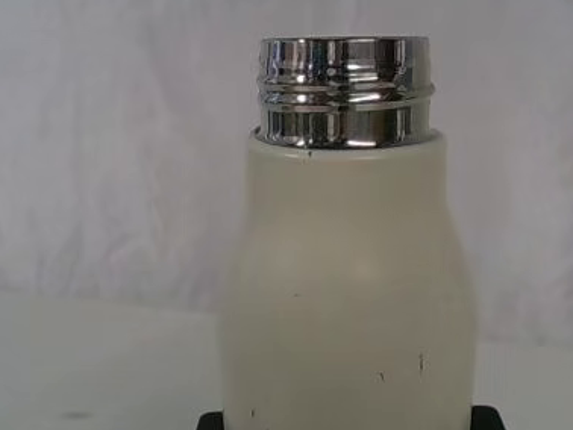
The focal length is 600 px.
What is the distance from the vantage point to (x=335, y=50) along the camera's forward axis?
0.133 m

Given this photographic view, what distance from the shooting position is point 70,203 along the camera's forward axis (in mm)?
621

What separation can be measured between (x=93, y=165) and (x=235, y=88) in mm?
173

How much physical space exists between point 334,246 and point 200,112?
0.435 metres

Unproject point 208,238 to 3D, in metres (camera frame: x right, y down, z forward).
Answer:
(-0.074, 0.023, 0.576)

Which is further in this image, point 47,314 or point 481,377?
point 47,314

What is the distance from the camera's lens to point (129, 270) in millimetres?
617

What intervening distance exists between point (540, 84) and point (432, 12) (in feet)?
0.327

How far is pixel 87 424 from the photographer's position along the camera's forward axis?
0.376 meters

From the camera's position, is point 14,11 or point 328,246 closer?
point 328,246

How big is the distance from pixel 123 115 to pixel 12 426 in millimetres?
299

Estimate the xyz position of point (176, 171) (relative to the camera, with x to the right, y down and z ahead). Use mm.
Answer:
(-102, -40, 570)

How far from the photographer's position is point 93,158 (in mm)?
598

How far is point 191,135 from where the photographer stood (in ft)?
1.823

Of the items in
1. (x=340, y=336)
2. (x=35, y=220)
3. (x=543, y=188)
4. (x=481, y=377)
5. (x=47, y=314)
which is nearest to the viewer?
(x=340, y=336)

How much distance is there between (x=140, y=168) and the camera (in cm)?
58.3

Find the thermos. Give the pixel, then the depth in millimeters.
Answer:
(346,362), 131 millimeters

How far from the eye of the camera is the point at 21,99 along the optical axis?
60.9cm
